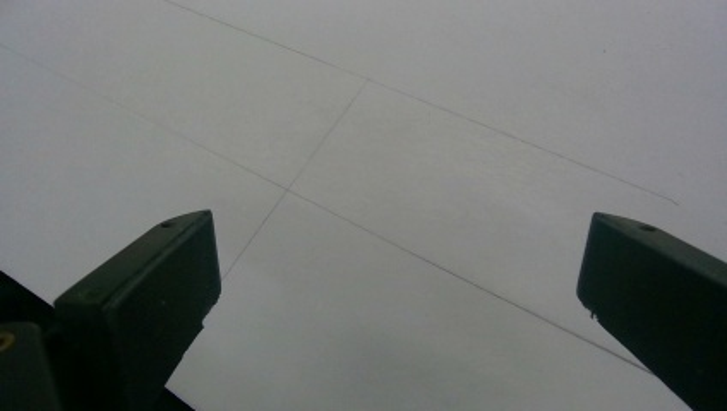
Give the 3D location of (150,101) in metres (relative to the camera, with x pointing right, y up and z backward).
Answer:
(-0.137, 0.067, -0.239)

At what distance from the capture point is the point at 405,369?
167mm

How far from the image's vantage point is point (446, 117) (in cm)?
22.7

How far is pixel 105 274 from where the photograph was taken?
0.204 ft

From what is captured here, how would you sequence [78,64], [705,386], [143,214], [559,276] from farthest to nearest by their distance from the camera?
[78,64]
[143,214]
[559,276]
[705,386]

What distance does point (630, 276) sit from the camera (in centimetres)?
7.6

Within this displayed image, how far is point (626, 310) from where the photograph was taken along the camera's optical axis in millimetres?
78

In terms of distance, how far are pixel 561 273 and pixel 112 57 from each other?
12.36 inches

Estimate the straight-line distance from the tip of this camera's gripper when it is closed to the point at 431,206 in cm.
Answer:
9.4

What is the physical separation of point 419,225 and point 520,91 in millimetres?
114

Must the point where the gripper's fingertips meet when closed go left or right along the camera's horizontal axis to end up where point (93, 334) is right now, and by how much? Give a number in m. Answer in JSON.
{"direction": "left", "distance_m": 0.049}

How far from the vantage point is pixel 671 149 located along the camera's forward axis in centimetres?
21.3

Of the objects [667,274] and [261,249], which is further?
[261,249]

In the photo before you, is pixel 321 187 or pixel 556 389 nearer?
pixel 556 389

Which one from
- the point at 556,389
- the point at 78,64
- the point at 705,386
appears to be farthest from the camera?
the point at 78,64

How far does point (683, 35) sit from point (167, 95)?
13.73 inches

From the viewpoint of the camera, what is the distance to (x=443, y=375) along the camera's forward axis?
6.53 inches

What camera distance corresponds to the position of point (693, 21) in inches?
10.16

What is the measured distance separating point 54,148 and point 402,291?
8.87 inches

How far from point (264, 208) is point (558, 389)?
0.17m

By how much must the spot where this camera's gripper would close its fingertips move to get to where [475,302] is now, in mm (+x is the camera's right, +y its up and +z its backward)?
(46, -40, -67)

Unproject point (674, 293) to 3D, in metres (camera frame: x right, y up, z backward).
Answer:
(0.057, -0.016, -0.067)

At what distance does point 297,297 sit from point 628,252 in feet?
0.47

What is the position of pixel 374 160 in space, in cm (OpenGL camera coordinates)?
(0.7, 2.6, -21.5)

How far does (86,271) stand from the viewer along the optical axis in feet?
0.62

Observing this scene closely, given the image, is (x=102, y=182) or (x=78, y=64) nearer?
(x=102, y=182)

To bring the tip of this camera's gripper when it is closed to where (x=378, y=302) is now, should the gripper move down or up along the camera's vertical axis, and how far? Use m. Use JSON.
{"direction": "down", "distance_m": 0.041}
